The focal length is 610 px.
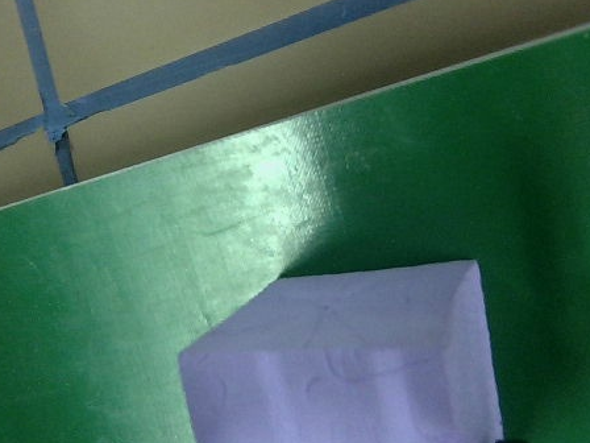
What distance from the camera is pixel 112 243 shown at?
19.3 centimetres

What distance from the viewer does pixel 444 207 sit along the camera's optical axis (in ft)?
0.53

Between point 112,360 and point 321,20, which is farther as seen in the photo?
point 321,20

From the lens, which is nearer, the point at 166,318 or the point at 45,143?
the point at 166,318

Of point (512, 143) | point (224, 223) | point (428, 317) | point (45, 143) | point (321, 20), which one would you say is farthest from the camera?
point (45, 143)

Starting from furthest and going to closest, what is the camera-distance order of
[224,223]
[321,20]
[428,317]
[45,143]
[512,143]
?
[45,143], [321,20], [224,223], [512,143], [428,317]

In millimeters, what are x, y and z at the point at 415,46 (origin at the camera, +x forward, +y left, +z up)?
(221, -43, 62)

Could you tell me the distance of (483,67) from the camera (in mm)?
151

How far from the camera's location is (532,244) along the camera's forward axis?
6.09 inches

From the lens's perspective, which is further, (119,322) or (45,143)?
(45,143)

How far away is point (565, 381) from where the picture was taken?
0.16m

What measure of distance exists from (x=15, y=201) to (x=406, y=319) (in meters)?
0.23

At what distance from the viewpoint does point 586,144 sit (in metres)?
0.15

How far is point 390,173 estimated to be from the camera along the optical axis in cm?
16.3

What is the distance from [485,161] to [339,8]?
0.10 meters

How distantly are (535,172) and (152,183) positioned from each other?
4.24 inches

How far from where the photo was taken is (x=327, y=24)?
23.0 cm

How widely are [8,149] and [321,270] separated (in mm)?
193

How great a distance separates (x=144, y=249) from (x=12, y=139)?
0.14 metres

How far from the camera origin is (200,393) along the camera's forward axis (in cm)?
13.2

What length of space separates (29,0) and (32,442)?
0.19 metres

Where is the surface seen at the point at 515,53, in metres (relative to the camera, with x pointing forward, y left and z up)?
(0.149, -0.052, 0.040)

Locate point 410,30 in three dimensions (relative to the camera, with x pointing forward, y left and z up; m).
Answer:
(0.221, -0.041, 0.068)
